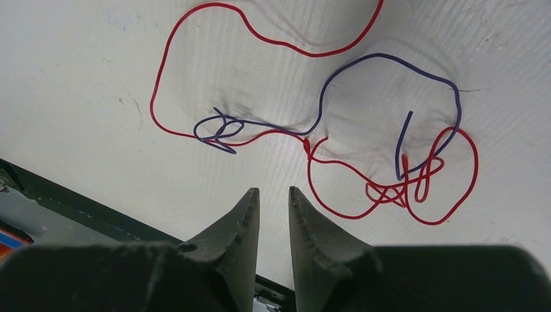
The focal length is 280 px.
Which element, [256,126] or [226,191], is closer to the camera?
[256,126]

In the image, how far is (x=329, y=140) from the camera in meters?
0.194

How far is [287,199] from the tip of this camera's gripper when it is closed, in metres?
0.108

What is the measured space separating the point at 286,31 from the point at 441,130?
0.106 m

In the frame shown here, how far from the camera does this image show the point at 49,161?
36.7cm

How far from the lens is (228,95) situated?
195 millimetres

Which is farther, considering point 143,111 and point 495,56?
point 143,111

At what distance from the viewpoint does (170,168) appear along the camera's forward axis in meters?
0.283

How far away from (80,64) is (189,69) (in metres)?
0.104

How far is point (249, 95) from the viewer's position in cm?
19.0

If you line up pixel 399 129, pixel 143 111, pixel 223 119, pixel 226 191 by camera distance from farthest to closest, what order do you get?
1. pixel 226 191
2. pixel 143 111
3. pixel 223 119
4. pixel 399 129

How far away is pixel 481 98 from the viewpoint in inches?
5.66

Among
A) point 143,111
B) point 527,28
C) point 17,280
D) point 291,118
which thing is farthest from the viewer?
point 143,111

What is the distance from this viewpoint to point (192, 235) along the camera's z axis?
38.0 centimetres

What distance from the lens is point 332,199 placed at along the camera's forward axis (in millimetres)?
236

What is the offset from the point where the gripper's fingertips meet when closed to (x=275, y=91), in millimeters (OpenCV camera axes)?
(1, -61, 32)

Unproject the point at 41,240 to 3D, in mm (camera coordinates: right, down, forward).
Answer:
(-609, 213, 721)

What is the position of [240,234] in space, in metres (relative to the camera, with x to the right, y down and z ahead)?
(-0.011, 0.023, 0.084)

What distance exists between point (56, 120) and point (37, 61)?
0.075 m

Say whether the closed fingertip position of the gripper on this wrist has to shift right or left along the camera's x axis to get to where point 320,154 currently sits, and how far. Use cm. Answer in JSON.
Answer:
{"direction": "right", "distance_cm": 3.4}

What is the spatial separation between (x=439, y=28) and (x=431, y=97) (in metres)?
0.037

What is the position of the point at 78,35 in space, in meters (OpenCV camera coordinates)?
(-0.144, -0.090, 0.202)

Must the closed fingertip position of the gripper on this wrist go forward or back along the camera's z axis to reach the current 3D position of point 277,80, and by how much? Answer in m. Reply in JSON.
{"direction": "forward", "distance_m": 0.026}

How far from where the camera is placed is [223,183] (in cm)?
27.1

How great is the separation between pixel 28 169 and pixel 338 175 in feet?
1.491

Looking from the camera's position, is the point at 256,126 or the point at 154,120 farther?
the point at 154,120

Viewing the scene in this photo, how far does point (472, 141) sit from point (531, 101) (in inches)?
1.27
